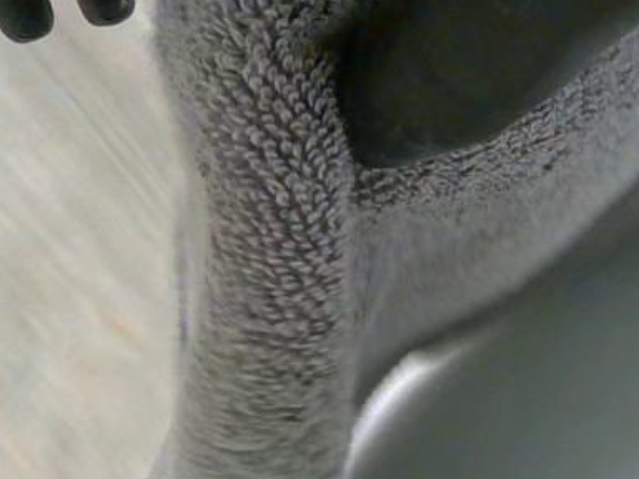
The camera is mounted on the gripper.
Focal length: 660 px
Along the viewing direction, how far away is the spot at pixel (153, 270)? In cm, please. A rough figure will do. Spell it out.

Sixty-one centimetres

what is distance of the spot at pixel (148, 448) to the camera
In cm, please. A rough figure will do. Spell it out.

Sixty centimetres

the camera and the spot at pixel (153, 368) more than 30 centimetres apart? Reply YES or NO.

YES

If I'm looking through this camera, how far away is the spot at pixel (100, 258)? In cm, please. A rough figure will do. Spell it out.

Fifty-nine centimetres

